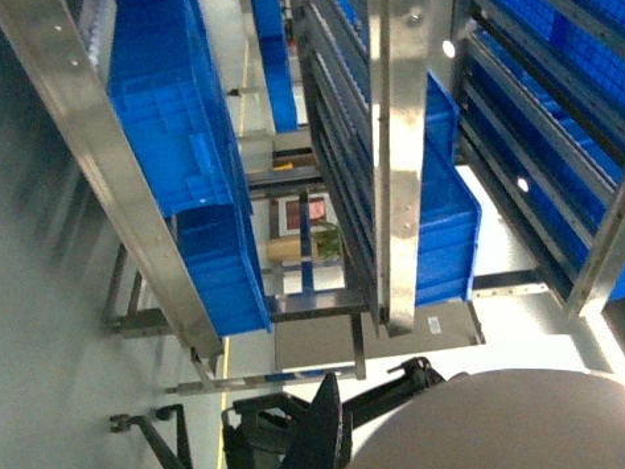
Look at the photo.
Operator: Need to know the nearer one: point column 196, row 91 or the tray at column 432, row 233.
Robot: Point column 196, row 91 is the nearer one.
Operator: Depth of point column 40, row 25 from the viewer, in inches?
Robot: Approximately 33.2 inches.
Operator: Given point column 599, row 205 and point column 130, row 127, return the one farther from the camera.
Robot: Point column 599, row 205 sits farther back.
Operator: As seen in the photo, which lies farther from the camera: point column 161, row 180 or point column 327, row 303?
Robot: Farther: point column 327, row 303
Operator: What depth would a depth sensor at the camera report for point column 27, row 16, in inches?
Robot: Approximately 32.8 inches.
